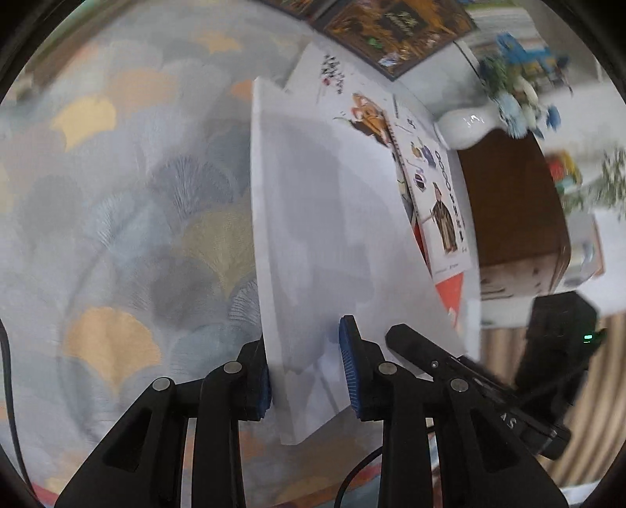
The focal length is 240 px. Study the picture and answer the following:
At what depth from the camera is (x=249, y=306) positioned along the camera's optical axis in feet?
0.459

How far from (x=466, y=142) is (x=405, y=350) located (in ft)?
1.649

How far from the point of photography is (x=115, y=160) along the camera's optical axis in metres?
0.099

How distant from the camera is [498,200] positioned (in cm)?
42.2

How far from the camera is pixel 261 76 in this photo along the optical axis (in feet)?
0.566

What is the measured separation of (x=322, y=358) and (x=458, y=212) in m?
0.346

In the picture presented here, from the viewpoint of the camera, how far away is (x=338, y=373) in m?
0.135

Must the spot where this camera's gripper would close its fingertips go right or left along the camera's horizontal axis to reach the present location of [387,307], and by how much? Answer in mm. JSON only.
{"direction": "right", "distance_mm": 58}

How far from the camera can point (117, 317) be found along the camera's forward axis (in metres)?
0.094

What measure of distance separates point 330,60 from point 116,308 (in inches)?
14.04

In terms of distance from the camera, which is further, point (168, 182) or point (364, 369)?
point (168, 182)

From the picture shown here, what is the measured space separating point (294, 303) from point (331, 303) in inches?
1.01

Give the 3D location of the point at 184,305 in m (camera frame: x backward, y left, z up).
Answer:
(-0.118, 0.069, -0.025)

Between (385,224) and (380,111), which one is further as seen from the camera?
(380,111)

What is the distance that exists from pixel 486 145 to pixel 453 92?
0.163 m

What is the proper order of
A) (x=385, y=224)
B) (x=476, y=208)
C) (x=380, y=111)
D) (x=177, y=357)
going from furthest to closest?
(x=476, y=208)
(x=380, y=111)
(x=385, y=224)
(x=177, y=357)

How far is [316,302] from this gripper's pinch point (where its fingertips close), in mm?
16

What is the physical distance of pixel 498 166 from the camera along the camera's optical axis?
0.417 metres

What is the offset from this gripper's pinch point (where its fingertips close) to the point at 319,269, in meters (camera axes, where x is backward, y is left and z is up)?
(-0.020, -0.005, 0.029)

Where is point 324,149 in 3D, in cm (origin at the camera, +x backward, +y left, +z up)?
(-18.2, -1.2, 9.1)

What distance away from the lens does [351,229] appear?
0.578 ft

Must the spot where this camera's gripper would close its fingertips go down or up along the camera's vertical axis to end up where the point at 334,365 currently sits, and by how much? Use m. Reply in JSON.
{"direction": "down", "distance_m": 0.029}

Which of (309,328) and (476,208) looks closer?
(309,328)

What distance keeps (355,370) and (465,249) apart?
0.350 meters

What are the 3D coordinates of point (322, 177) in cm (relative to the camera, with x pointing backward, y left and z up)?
(-17.1, -0.8, 6.1)

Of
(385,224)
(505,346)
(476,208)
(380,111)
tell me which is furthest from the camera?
(505,346)

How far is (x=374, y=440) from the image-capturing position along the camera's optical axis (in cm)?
18.1
